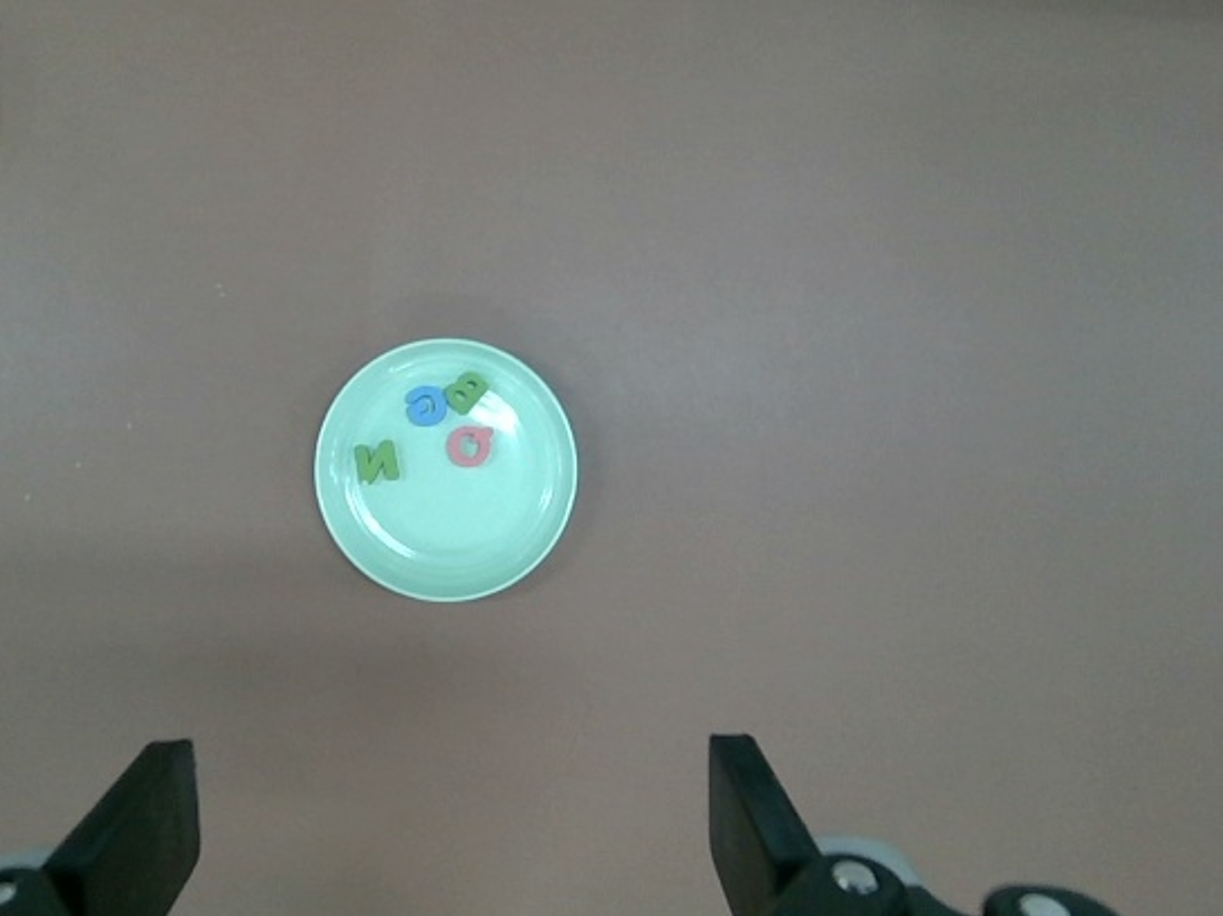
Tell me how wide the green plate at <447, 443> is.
I'd put it at 197 mm.
